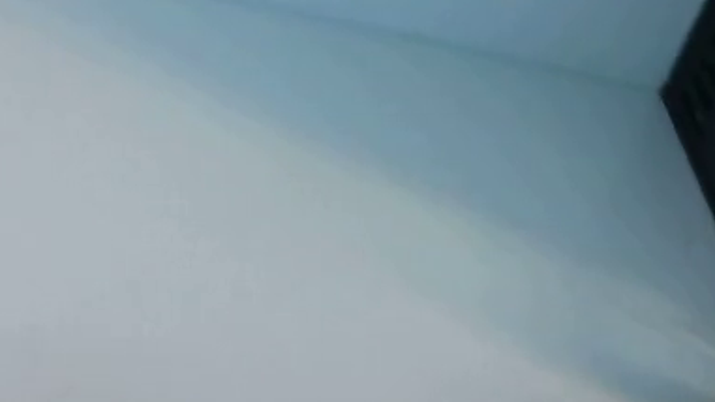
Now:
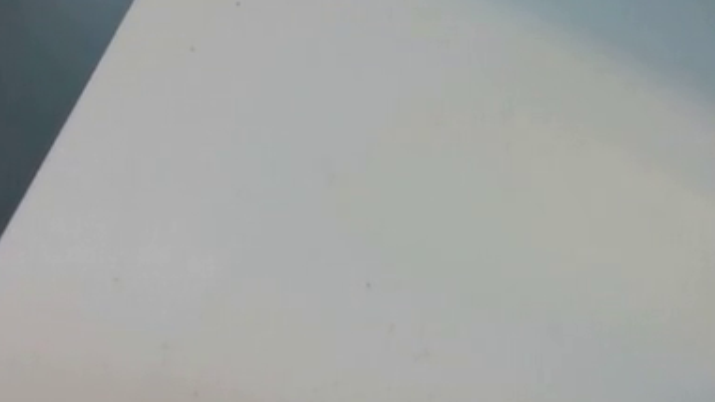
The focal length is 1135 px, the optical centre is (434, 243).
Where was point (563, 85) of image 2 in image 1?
[295, 205]
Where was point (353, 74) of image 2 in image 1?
[56, 224]
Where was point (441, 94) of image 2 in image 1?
[158, 236]
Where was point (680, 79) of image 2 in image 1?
[419, 180]
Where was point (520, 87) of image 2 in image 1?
[248, 214]
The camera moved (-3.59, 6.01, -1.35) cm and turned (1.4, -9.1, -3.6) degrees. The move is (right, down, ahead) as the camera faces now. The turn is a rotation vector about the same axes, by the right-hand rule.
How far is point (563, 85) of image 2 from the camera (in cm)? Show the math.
Same point in image 1: (295, 205)
Lens distortion: small
Corrected for the turn = (295, 205) rotated by (-1.4, 9.1, 3.6) degrees = (478, 230)
Parallax in y = 230 - 85 = 145 px
Pixels from centre = 230 - 243 = -13 px
Depth = (focal length * move down - pixels from centre * move ahead) / parallax = (1135 * 6.01 - (-13) * (-1.35)) / 145 = (6821.35 - 17.55) / 145 = 6803.8 / 145 = 46.9 cm
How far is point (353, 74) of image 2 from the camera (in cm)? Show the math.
Same point in image 1: (56, 224)
Lens distortion: small
Corrected for the turn = (56, 224) rotated by (-1.4, 9.1, 3.6) degrees = (249, 235)
Parallax in y = 235 - 74 = 161 px
Pixels from centre = 235 - 243 = -8 px
Depth = (focal length * move down - pixels from centre * move ahead) / parallax = (1135 * 6.01 - (-8) * (-1.35)) / 161 = (6821.35 - 10.8) / 161 = 6810.55 / 161 = 42.3 cm
